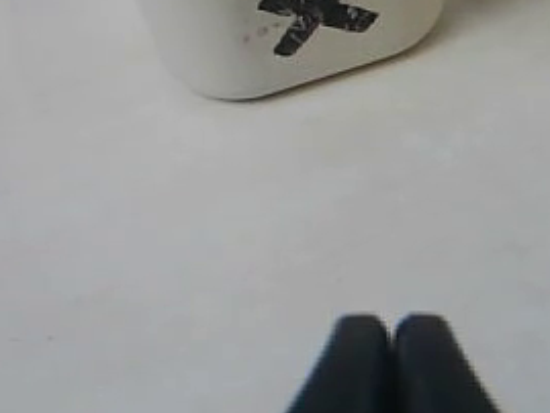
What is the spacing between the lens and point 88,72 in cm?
55.8

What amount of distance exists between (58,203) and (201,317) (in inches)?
4.06

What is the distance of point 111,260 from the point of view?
48.1 centimetres

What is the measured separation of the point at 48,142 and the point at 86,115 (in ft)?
0.078

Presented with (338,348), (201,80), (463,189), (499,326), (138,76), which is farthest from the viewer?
(138,76)

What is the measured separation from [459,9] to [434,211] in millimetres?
138

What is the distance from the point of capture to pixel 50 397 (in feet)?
1.458

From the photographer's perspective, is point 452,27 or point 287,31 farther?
point 452,27

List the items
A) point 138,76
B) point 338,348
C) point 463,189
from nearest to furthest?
1. point 338,348
2. point 463,189
3. point 138,76

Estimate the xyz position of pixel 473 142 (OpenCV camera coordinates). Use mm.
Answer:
(97, -31, 486)

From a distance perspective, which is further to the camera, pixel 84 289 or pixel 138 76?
pixel 138 76

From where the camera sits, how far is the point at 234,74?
1.655 ft

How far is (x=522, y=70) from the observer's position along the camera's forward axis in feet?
1.668

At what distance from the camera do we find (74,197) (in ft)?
1.663

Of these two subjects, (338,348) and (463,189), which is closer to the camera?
(338,348)

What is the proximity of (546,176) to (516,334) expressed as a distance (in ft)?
0.279

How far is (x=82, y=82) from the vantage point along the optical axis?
554 millimetres

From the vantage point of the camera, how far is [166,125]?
0.526 meters

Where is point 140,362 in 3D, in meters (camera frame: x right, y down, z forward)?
(-0.056, 0.066, 0.446)

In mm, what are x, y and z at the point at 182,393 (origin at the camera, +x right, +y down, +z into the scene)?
(-37, 77, 434)

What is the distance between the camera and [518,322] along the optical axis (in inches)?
16.74

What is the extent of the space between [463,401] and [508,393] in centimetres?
32.8

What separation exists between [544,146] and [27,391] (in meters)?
0.257
